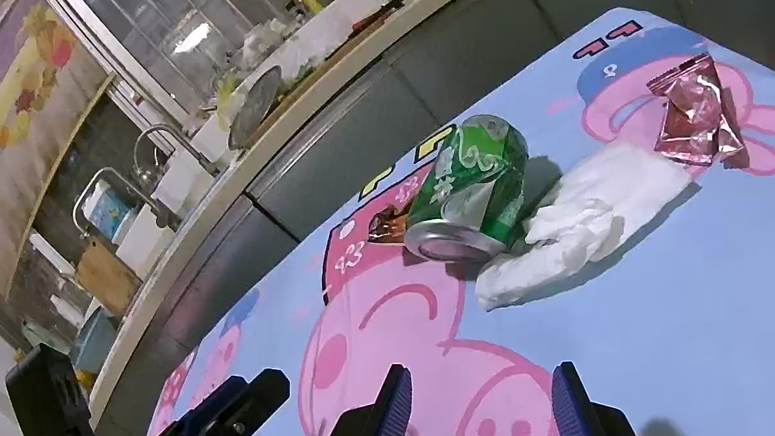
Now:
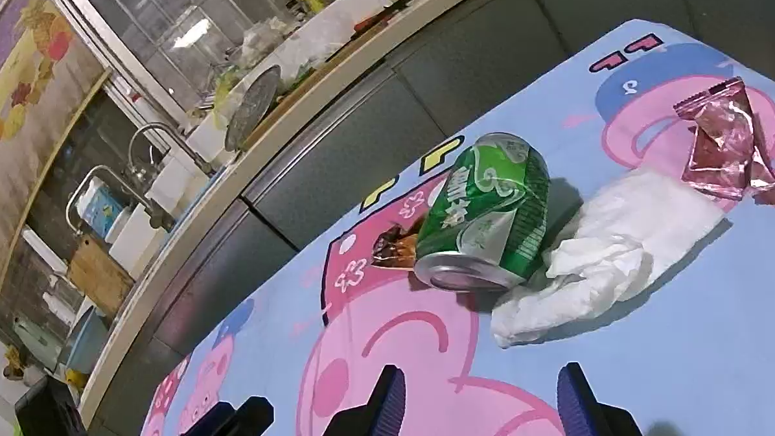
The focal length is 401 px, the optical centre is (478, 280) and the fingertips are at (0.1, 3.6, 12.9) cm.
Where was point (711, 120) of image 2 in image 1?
[681, 94]
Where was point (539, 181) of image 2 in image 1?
[517, 154]
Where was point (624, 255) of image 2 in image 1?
[596, 219]
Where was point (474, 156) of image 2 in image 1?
[459, 136]
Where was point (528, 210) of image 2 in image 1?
[506, 181]
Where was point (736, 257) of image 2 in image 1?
[705, 218]
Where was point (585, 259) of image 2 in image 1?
[561, 223]
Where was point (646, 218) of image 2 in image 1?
[619, 185]
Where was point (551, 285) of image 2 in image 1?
[530, 250]
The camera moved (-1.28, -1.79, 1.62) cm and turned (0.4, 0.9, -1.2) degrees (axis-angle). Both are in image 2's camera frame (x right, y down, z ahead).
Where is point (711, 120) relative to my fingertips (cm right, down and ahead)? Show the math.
Same point in image 1: (681, 94)
Lens distortion: too large to triangulate
Estimated depth ≈ 20.1 cm
Right of the camera ≈ 14.3 cm
Down from the camera ≈ -9.8 cm
Offset = (right, down, depth) - fingertips = (14.3, -9.8, 20.1) - (0.1, 3.6, 12.9) = (14.2, -13.4, 7.2) cm
Between the fingers? no
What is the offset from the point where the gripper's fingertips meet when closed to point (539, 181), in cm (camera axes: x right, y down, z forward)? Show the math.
Same point in image 1: (517, 154)
Lens distortion: small
Without the rotation = (517, 154) rotated by (-0.4, -0.9, 1.2) degrees = (513, 158)
Parallax in x = 513 - 539 = -26 px
Pixels from centre = 513 - 478 = 35 px
Depth = (focal length × move right - pixels from centre × move ahead) / parallax = (401 × (-1.28) - 35 × 1.62) / (-26) = (-513.28 - 56.7) / (-26) = -569.98 / (-26) = 21.9 cm
Right of the camera ≈ 3.5 cm
Down from the camera ≈ -5.6 cm
Offset = (right, down, depth) - fingertips = (3.5, -5.6, 21.9) - (0.1, 3.6, 12.9) = (3.4, -9.2, 9.0) cm
Between the fingers? no
